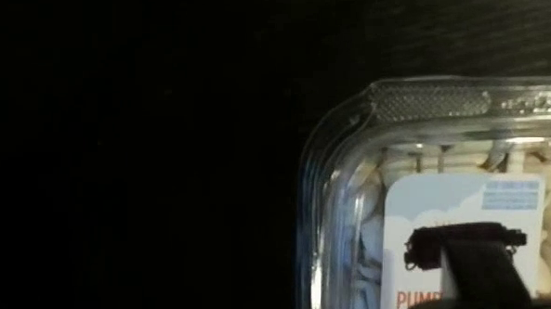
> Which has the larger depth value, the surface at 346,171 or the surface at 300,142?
surface at 300,142
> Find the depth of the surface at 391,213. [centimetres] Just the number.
21.5
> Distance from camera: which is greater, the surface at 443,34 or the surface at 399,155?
surface at 443,34
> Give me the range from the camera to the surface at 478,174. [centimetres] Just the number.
21.1
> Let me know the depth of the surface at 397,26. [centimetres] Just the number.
26.8
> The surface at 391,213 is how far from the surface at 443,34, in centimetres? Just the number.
9.0
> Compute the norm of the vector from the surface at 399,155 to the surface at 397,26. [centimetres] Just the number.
7.0
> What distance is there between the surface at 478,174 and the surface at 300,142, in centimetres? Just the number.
8.7
